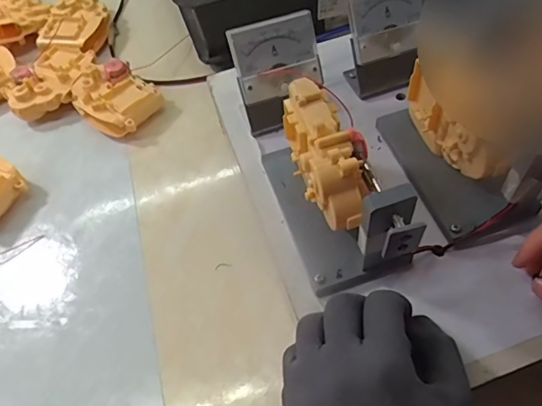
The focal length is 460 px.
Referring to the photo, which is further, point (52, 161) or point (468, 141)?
point (52, 161)

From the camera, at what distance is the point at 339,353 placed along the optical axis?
235mm

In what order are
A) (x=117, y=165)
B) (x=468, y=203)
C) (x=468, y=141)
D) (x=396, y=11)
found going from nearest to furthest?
(x=468, y=141)
(x=468, y=203)
(x=396, y=11)
(x=117, y=165)

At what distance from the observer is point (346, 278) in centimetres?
29.5

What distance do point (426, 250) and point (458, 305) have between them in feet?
0.13

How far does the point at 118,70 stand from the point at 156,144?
0.09 m

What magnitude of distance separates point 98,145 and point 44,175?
0.06 m

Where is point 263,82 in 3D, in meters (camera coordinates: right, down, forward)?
(-0.005, -0.092, 0.353)

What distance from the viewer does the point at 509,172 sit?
0.27 meters

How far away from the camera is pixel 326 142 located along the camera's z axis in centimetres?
26.3

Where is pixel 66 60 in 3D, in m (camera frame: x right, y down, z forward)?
(-0.221, -0.155, 0.518)

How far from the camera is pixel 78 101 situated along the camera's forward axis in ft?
1.59

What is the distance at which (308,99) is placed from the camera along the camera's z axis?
0.935ft

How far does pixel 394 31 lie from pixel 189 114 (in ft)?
0.77

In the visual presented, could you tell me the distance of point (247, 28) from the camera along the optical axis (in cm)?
33.5

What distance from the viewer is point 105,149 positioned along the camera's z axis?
483mm

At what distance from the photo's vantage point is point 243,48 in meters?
0.34

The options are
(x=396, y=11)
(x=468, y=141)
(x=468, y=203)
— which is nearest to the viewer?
(x=468, y=141)

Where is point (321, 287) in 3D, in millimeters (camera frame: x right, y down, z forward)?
(32, 54, 293)

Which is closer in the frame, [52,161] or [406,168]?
[406,168]

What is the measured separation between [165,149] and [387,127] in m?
0.23

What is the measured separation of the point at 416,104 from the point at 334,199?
0.418ft
